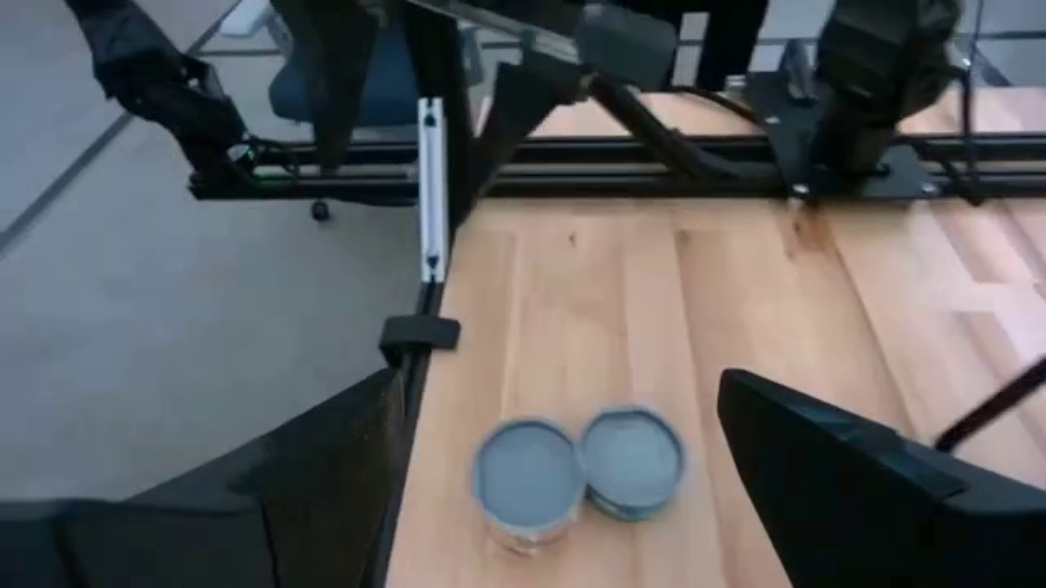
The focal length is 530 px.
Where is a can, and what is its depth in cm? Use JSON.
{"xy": [528, 471], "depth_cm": 29.6}
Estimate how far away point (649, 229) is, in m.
0.477
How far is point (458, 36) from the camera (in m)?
0.403
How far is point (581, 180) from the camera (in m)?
0.504
